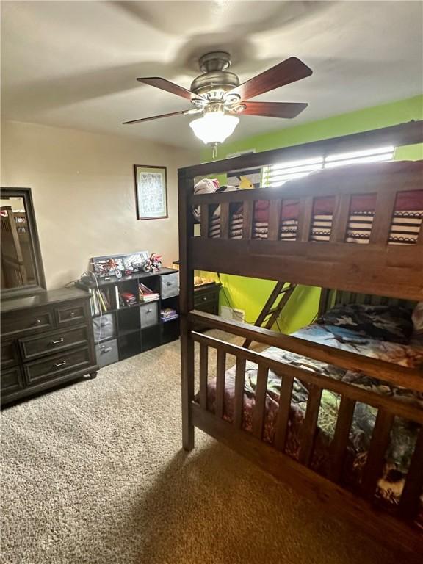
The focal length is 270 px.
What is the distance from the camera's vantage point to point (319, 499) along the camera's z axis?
121 cm

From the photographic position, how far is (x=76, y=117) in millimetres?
2279

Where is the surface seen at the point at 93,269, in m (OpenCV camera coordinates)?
(-1.30, -0.14, 2.98)

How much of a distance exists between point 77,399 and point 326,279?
230cm

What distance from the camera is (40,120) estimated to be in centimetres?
234

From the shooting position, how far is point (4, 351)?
212 centimetres

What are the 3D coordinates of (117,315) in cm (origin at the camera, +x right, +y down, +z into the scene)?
(-99, 35, 285)

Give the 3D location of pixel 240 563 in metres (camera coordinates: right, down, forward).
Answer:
(0.13, 1.27, 1.22)

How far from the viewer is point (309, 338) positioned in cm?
209

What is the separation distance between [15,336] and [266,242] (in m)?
2.14

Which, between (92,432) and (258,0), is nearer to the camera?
(258,0)

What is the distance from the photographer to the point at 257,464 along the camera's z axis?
1424 millimetres

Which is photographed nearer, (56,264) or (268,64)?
(268,64)

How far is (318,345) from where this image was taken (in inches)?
42.9

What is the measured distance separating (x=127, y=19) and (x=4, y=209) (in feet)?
6.48

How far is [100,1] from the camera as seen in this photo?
3.35 feet

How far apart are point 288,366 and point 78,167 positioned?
2754 millimetres

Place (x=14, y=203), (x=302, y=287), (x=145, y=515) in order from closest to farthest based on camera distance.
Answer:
(x=145, y=515), (x=14, y=203), (x=302, y=287)

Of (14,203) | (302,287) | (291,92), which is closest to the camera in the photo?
(291,92)

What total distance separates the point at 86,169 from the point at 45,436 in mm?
2426

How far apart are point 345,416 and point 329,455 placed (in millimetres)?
286

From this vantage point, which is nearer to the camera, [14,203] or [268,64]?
[268,64]

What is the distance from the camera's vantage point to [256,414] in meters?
1.38
